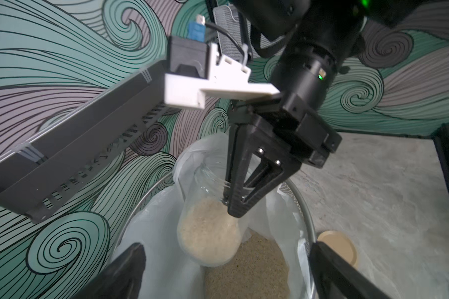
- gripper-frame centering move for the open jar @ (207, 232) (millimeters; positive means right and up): -22, -81
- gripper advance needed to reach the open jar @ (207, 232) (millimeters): 75
